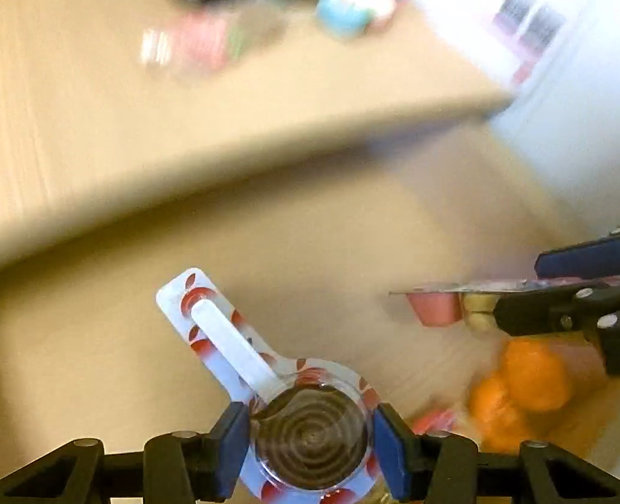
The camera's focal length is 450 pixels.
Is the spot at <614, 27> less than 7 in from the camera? no
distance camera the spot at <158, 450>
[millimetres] 88 mm
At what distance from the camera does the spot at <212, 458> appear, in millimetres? 93 mm
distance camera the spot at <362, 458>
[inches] 5.1 in
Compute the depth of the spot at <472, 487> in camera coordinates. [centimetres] 7.2 cm
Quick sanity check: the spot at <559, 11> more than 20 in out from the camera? no
